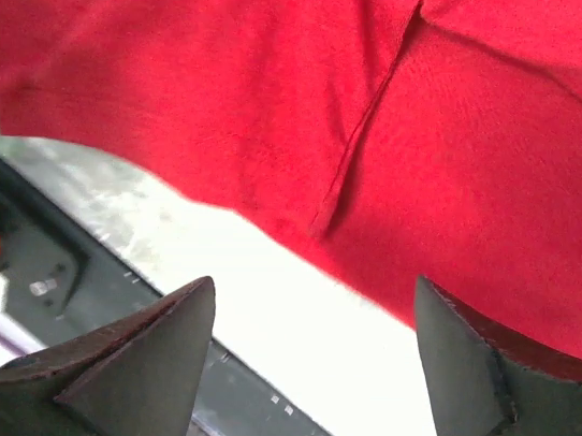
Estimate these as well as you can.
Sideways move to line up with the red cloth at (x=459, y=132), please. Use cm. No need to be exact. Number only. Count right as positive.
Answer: +6
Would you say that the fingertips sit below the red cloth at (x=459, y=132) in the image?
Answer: yes
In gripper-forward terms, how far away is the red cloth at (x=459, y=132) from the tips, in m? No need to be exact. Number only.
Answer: 0.06
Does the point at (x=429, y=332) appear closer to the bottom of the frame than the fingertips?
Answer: yes
